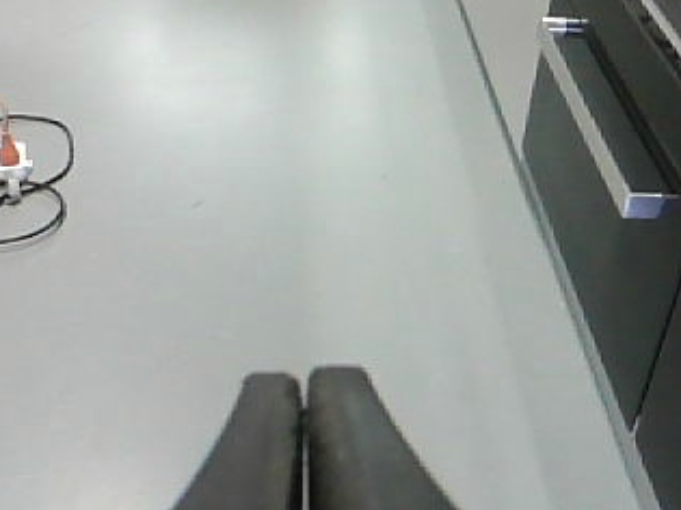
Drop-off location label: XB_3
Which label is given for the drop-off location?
The drop-off location is labelled XB_3.
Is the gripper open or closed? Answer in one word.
Closed
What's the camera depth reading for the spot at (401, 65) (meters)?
around 2.2 m
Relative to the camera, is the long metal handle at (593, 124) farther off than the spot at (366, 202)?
no
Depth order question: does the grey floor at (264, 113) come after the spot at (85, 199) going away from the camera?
yes
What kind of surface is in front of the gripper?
It is a smooth, pale grey surface with a slight shine.
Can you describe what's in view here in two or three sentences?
A gripper with two dark fingers points out over a smooth, pale grey surface. On the left there is a white electrical connector with an orange-red plug and black cables. On the right is a dark panel with a long silver handle.
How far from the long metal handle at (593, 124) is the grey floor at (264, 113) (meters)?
around 0.9 m
